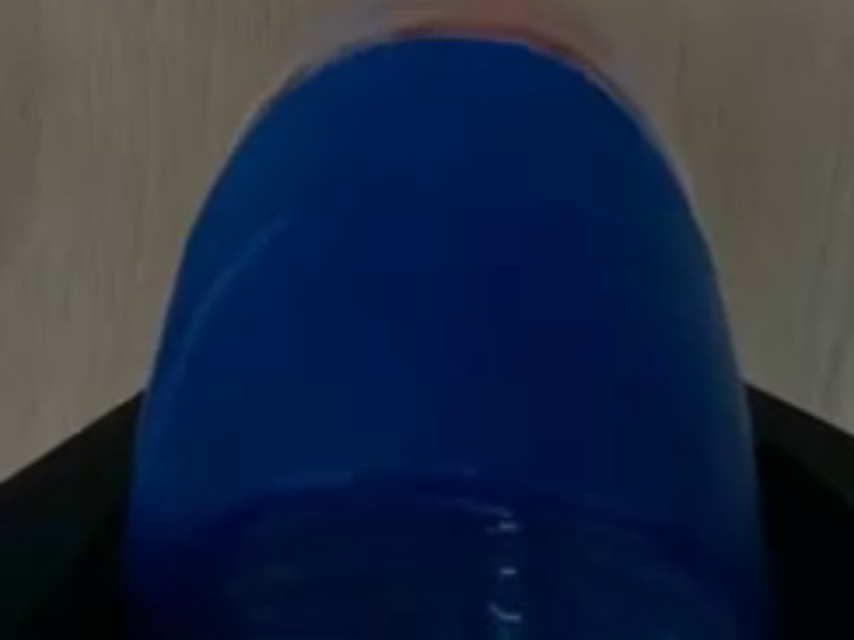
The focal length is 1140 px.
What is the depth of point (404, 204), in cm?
7.5
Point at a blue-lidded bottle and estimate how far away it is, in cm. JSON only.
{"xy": [449, 561], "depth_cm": 6.5}
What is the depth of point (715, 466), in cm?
7.0
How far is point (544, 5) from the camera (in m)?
0.14
